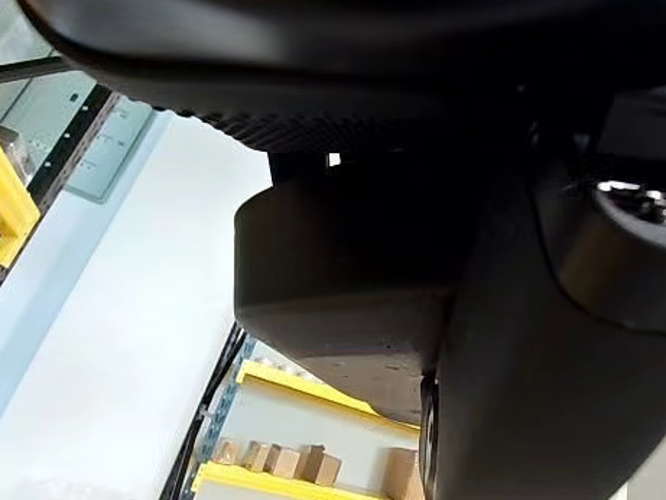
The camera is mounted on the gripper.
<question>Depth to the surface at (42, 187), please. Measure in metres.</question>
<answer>The estimated depth of the surface at (42, 187) from the camera is 0.773 metres.</answer>
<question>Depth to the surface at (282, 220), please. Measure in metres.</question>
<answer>The estimated depth of the surface at (282, 220) from the camera is 0.096 metres.</answer>
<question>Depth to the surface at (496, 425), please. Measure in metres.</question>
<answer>The estimated depth of the surface at (496, 425) from the camera is 0.072 metres.</answer>
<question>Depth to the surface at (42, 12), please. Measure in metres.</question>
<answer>The estimated depth of the surface at (42, 12) from the camera is 0.060 metres.</answer>
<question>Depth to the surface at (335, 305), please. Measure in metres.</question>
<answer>The estimated depth of the surface at (335, 305) from the camera is 0.090 metres.</answer>
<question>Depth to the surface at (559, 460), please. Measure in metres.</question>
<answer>The estimated depth of the surface at (559, 460) from the camera is 0.071 metres.</answer>
